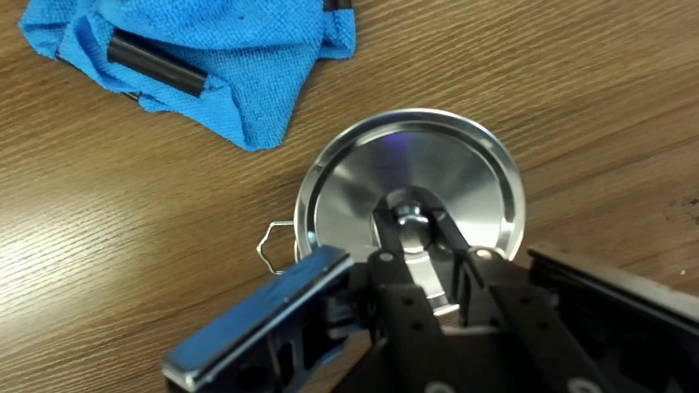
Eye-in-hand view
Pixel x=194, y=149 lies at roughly 24 cm from the camera.
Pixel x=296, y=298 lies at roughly 10 cm from the camera.
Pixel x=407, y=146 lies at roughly 18 cm from the camera.
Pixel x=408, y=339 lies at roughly 8 cm from the camera.
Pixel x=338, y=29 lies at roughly 22 cm from the camera.
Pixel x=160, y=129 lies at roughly 24 cm from the camera.
